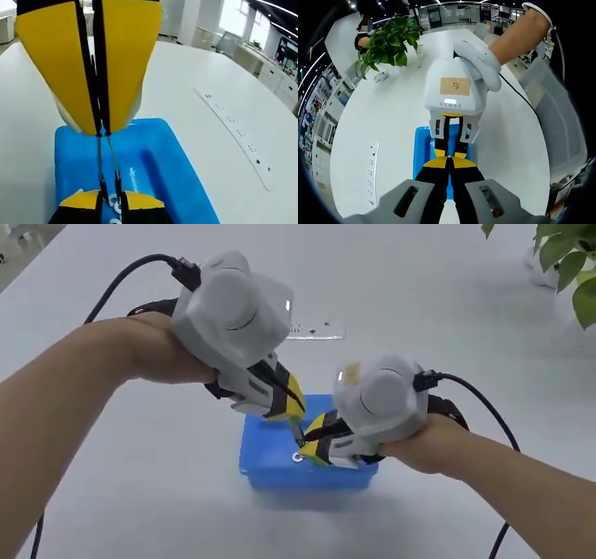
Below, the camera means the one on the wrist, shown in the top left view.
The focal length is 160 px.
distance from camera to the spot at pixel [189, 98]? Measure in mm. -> About 357mm from the camera.
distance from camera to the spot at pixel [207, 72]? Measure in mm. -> About 541mm from the camera.
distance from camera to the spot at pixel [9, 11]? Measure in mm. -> About 2415mm from the camera.
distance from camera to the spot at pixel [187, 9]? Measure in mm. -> About 3525mm from the camera.
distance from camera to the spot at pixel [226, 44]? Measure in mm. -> About 2495mm from the camera.
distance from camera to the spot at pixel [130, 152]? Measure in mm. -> About 202mm from the camera.
